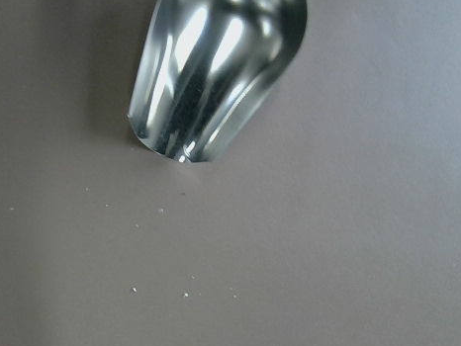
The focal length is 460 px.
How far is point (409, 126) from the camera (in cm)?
35.4
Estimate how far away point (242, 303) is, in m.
0.352
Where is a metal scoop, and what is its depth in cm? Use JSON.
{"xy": [227, 28], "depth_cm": 30.6}
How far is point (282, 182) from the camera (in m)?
0.346
